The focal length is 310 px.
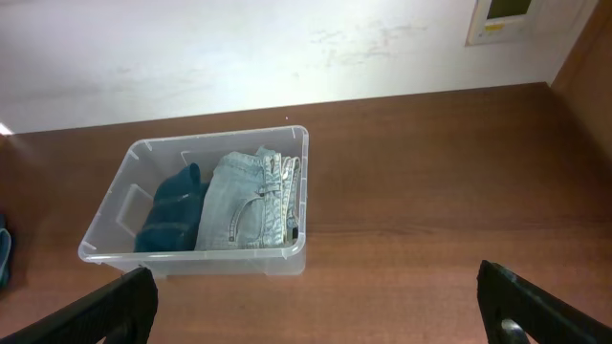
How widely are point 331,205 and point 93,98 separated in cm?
76.5

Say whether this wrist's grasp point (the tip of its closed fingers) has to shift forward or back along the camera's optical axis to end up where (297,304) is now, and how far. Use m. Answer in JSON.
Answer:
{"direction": "forward", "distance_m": 0.448}

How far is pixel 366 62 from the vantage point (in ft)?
2.573

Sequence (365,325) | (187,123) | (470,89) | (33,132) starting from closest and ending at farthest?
1. (365,325)
2. (470,89)
3. (187,123)
4. (33,132)

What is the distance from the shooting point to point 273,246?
1.678 feet

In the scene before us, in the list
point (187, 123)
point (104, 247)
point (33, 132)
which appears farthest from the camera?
point (33, 132)

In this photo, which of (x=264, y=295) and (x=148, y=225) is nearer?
(x=264, y=295)

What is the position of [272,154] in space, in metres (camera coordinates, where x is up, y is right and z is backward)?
(0.033, -0.062, -0.622)

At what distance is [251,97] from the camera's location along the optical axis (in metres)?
0.880

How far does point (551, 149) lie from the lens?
0.673 m

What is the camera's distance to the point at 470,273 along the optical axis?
533 mm

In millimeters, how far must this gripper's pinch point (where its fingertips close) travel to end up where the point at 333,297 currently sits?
487

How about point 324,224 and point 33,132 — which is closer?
point 324,224

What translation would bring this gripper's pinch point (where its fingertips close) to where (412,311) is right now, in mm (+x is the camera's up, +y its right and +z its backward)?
(-197, 181, -415)

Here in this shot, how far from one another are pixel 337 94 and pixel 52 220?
2.593 ft

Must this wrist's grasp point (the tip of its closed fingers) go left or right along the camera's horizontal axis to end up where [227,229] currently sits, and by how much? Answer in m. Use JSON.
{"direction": "left", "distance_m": 0.131}

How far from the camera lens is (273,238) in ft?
1.709

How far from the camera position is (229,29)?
0.726 m

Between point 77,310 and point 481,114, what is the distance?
87.6 centimetres

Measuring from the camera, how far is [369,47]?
752 millimetres

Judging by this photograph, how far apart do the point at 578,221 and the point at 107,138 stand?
116.5 cm

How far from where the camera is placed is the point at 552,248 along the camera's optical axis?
541 mm

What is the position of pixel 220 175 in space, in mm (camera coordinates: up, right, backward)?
(-9, -169, -636)

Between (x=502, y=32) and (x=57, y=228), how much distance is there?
1135 millimetres

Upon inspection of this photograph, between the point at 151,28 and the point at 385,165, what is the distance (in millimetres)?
638

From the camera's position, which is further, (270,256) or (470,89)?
(470,89)

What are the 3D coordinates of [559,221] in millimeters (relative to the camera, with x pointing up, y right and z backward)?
(-93, 476, -569)
